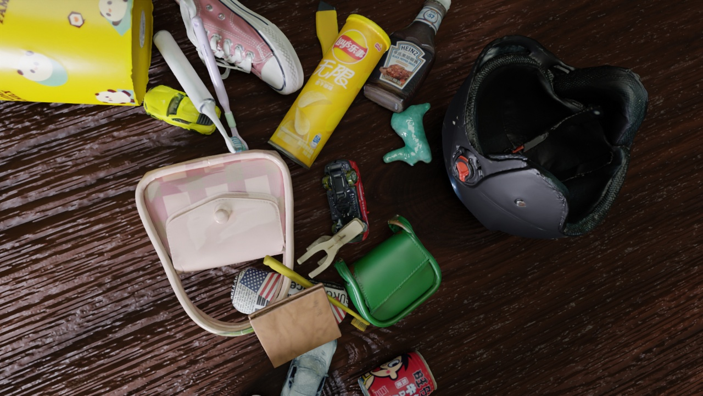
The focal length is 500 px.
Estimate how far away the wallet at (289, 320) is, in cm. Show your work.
Edge pixels: (259, 340), (331, 306)
Actual size across the line of sight ≈ 10.3 cm
Size in pixels = √((331 − 259)² + (340 − 306)²) = 80 px
Depth = focal length × actual size / size in pixels = 500 × 10.3 / 80 = 64.4 cm
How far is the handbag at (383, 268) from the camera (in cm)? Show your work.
Edge pixels: (353, 303), (425, 247)
Actual size across the line of sight ≈ 12.7 cm
Size in pixels = √((425 − 353)² + (303 − 247)²) = 91 px
Depth = focal length × actual size / size in pixels = 500 × 12.7 / 91 = 69.8 cm
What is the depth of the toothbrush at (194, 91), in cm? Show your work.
Edge pixels: (157, 31), (236, 151)
Actual size across the line of sight ≈ 18.9 cm
Size in pixels = √((236 − 157)² + (151 − 31)²) = 144 px
Depth = focal length × actual size / size in pixels = 500 × 18.9 / 144 = 65.6 cm
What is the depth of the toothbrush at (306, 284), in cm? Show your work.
Edge pixels: (264, 256), (366, 327)
Actual size across the line of sight ≈ 16.4 cm
Size in pixels = √((366 − 264)² + (327 − 256)²) = 124 px
Depth = focal length × actual size / size in pixels = 500 × 16.4 / 124 = 66.1 cm
